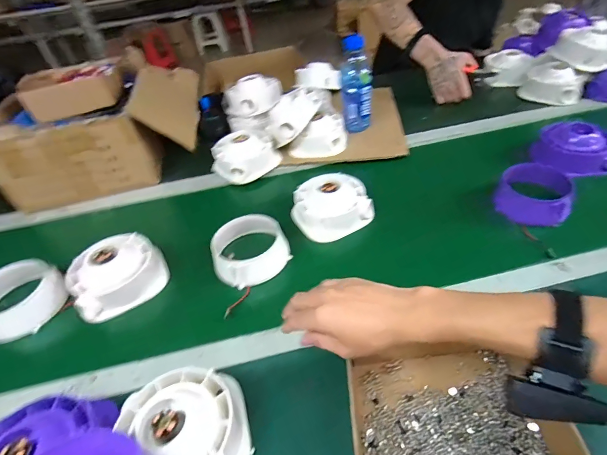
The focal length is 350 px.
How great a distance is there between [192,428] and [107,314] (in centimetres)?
29.7

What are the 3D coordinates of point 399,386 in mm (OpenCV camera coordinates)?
(118, 192, 421)

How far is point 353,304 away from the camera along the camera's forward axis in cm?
32.7

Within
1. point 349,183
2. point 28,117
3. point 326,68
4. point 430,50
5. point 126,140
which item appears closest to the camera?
point 349,183

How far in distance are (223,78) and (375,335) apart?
1.59 m

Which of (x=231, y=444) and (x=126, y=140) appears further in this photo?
(x=126, y=140)

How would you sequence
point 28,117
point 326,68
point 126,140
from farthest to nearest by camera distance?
1. point 326,68
2. point 28,117
3. point 126,140

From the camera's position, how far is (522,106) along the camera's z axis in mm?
909

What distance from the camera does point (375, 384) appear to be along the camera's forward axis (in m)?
0.43

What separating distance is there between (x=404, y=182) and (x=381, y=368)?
0.58m

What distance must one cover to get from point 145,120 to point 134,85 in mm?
142

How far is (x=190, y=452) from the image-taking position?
36.6 centimetres

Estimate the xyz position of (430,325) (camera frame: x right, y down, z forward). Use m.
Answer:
(0.113, 0.086, 0.305)

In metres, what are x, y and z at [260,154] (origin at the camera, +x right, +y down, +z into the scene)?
(-0.093, -0.163, 0.795)

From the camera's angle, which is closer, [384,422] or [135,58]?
[384,422]

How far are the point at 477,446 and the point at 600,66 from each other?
1064 mm

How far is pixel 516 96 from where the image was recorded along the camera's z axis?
0.92 m

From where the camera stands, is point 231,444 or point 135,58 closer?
point 231,444

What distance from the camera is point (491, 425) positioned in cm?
37.1

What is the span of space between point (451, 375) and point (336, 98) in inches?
30.47

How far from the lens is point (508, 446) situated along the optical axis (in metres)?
0.35

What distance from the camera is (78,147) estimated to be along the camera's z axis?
29.33 inches

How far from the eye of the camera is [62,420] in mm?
409
